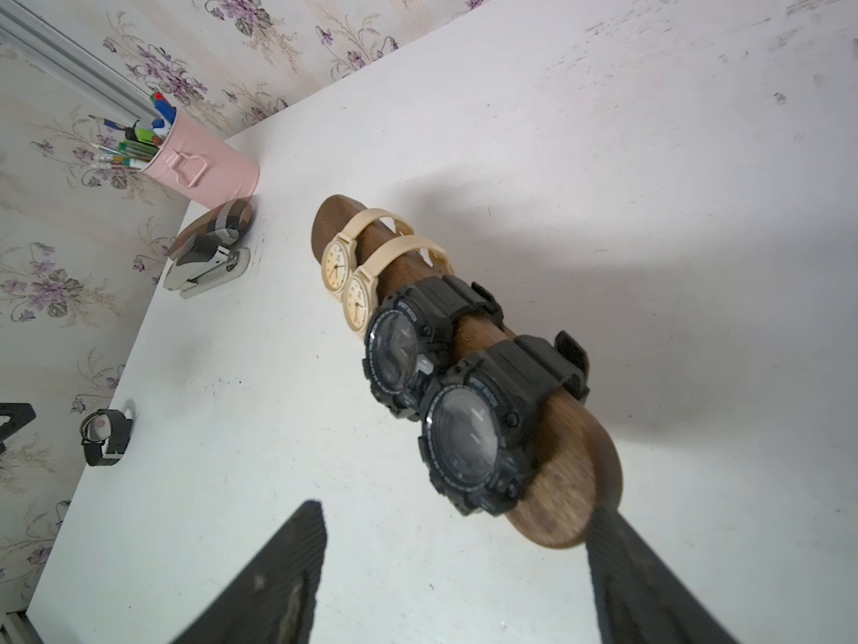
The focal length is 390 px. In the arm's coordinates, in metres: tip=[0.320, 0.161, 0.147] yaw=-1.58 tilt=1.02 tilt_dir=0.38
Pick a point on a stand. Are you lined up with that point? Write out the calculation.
Stand: pixel (580, 486)
Spot straight below the gripper: (538, 517)
Gap right in the image: about 0.018 m
Gap up in the image: about 0.010 m
Image right, in the arm's axes = (cos(yaw), sin(yaw)) = (cos(-1.58), sin(-1.58)) = (-0.009, -1.000)
Image up, in the arm's axes = (-sin(yaw), cos(yaw)) = (1.000, -0.009)
Move = gap right * image right + gap up * image up = 0.018 * (-0.009, -1.000) + 0.010 * (1.000, -0.009) = (0.010, -0.018) m
New position = tip + move = (0.320, 0.161) + (0.010, -0.018) = (0.330, 0.143) m
Distance to move = sqrt(0.010^2 + (-0.018)^2) = 0.021 m
Lined up (within 0.02 m)? 0.021 >= 0.02, so no
